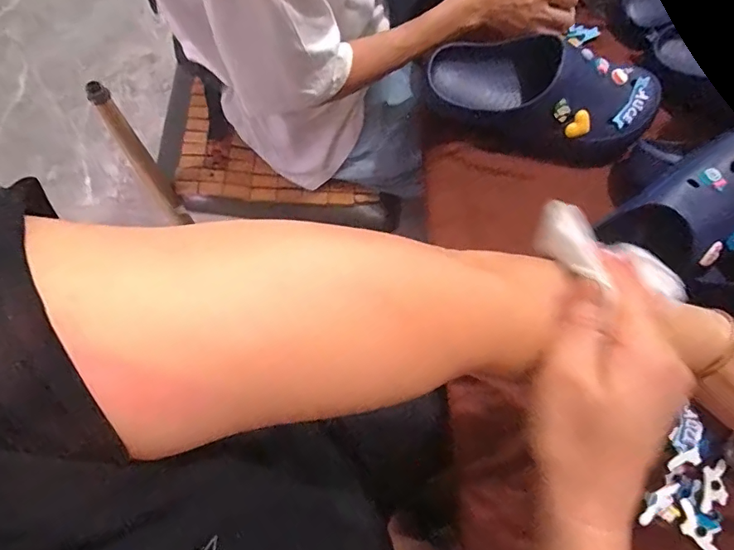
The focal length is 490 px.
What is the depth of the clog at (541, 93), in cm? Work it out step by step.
Opposite edges: (433, 53), (643, 134)
True size ≈ 27.8 cm
Size in pixels = √((643 - 433)² + (134 - 53)²) = 225 px
Distance = focal length · true size / size in pixels = 490 · 27.8 / 225 = 60.5 cm
